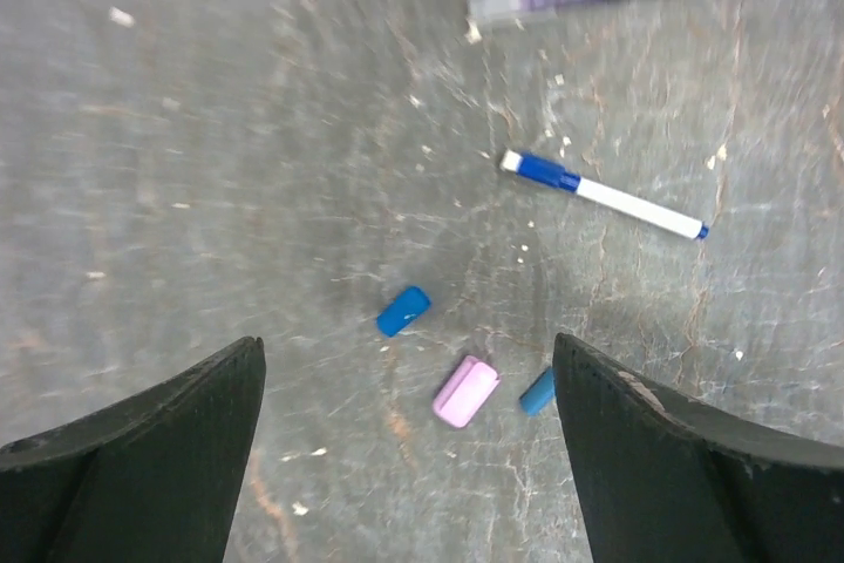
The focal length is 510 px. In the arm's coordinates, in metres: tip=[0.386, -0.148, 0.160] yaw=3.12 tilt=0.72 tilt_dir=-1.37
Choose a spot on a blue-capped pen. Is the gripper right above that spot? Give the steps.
Blue-capped pen: pixel (531, 167)
Going straight down, the gripper lands at: (458, 267)
Error right in the picture ~ 0.039 m
Error up in the picture ~ 0.056 m
Picture right, in the arm's axes = (cos(yaw), sin(yaw)) = (cos(3.12), sin(3.12)) = (-1.000, 0.022)
Picture up, in the arm's axes = (-sin(yaw), cos(yaw)) = (-0.022, -1.000)
Move = error right * picture right + error up * picture up = 0.039 * (-1.000, 0.022) + 0.056 * (-0.022, -1.000) = (-0.040, -0.055) m
Target = tip + move = (0.386, -0.148) + (-0.040, -0.055) = (0.346, -0.203) m
Length of the move = sqrt((-0.040)**2 + (-0.055)**2) = 0.068 m
Lined up (within 0.02 m)? 0.068 >= 0.02, so no
